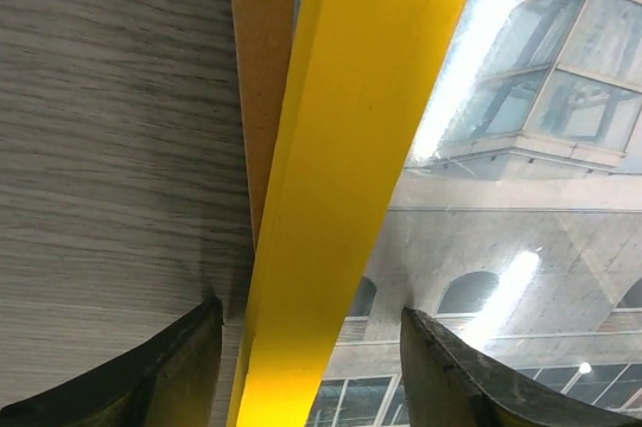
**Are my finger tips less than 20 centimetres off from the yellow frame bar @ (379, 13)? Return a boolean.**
True

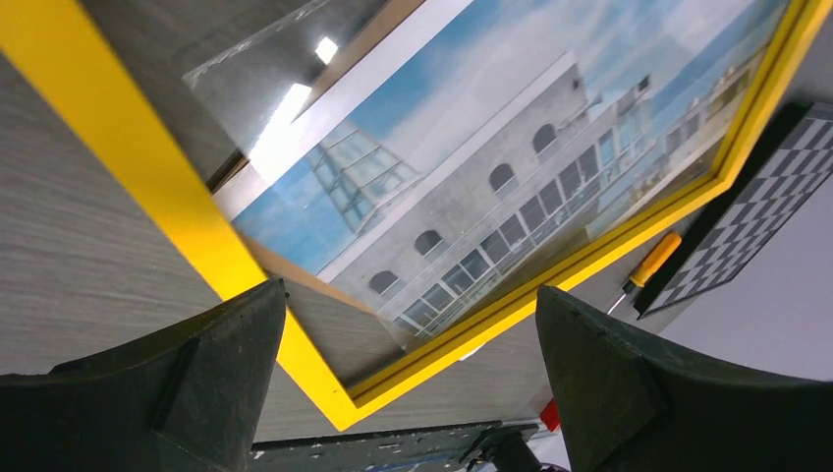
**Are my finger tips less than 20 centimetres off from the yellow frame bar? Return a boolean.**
True

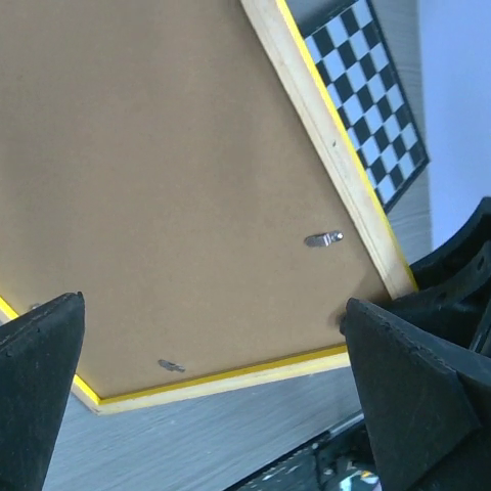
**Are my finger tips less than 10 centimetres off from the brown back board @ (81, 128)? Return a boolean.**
False

